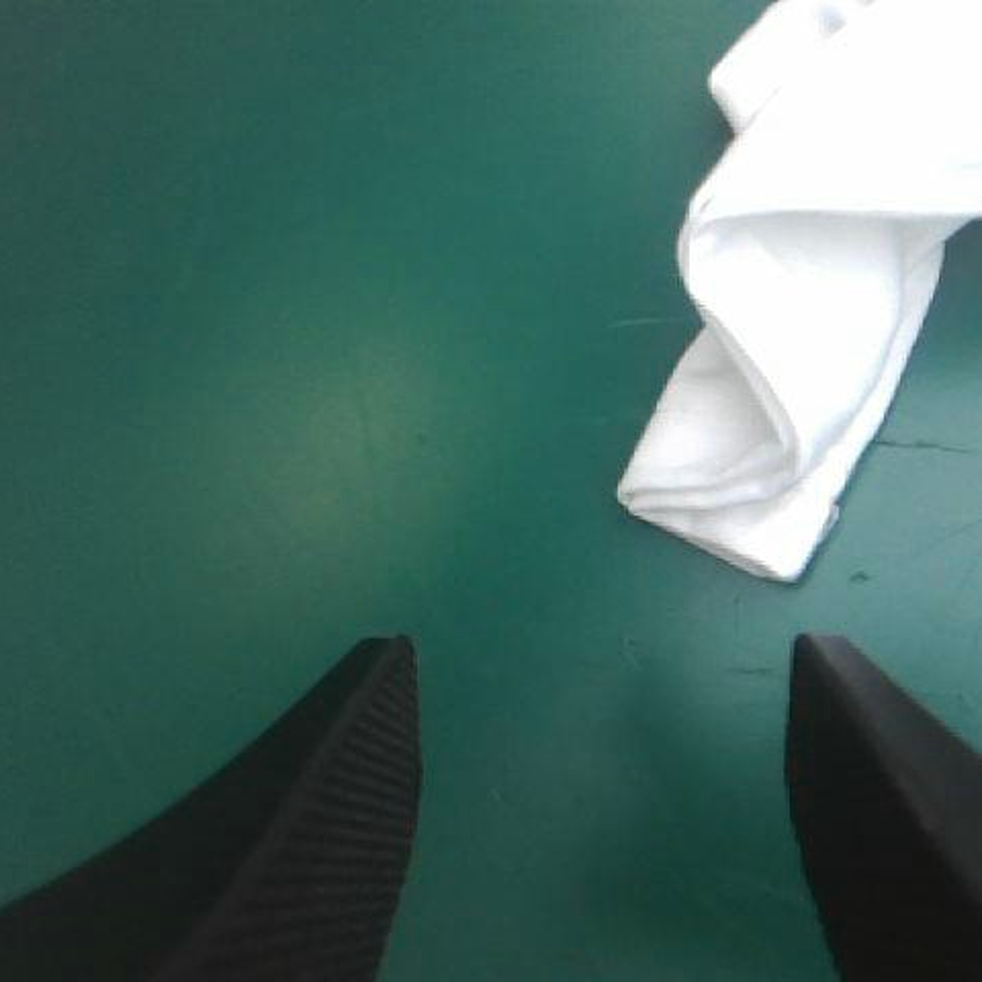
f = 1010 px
In the end effector's own frame, reaching the white cloth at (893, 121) takes a move of 5cm to the right, 6cm up and 6cm forward.
